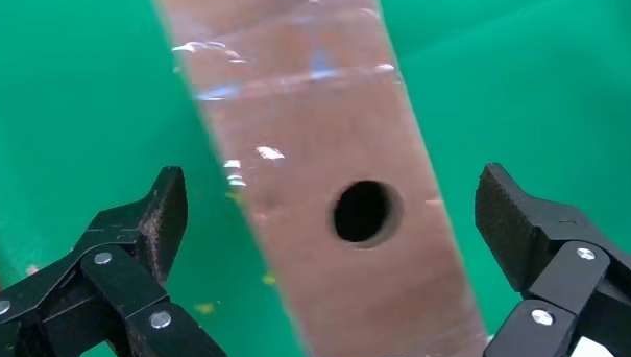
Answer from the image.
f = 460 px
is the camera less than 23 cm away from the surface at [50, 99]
No.
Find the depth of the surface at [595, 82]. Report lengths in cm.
40.4 cm.
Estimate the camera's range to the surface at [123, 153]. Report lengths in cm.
35.7 cm.
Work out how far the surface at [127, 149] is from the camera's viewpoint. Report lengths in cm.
35.7 cm.
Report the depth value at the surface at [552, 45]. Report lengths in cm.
39.0 cm.
